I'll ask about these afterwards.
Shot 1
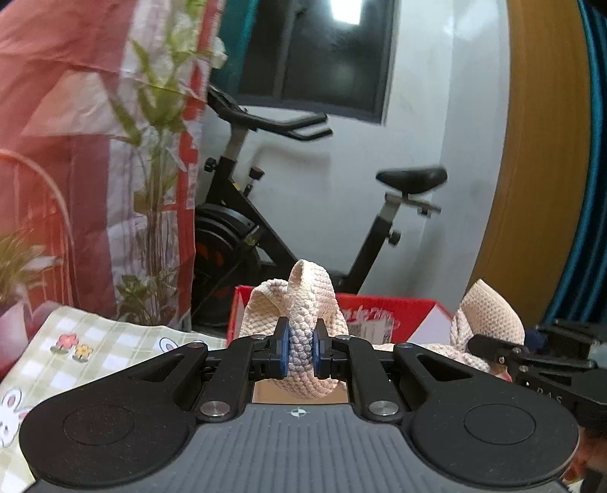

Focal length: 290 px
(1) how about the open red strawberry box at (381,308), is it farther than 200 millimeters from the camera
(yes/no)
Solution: yes
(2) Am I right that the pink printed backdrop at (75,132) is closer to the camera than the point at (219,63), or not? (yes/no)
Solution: yes
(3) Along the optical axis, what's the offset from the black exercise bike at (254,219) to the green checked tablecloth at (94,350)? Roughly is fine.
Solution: -687 millimeters
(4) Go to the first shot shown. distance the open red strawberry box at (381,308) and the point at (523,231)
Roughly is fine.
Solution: 511 millimeters
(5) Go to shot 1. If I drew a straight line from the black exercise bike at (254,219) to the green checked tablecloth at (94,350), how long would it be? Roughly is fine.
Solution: 747 millimeters
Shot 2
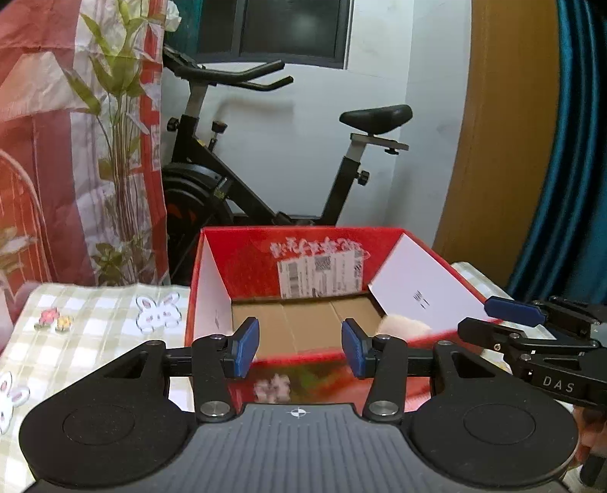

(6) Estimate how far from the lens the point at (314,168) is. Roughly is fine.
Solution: 1234 millimeters
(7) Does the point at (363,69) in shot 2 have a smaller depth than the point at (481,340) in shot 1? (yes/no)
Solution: no
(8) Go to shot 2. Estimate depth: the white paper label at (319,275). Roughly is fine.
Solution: 429 millimeters
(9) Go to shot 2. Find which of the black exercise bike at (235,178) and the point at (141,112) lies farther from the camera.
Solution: the black exercise bike at (235,178)
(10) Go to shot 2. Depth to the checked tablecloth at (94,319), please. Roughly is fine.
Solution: 342 millimeters
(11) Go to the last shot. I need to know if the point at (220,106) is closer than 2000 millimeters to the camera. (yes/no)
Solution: yes
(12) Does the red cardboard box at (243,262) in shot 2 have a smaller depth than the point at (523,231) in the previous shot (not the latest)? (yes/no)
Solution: yes
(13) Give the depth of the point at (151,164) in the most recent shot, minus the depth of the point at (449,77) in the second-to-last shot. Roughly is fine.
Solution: -231 millimeters
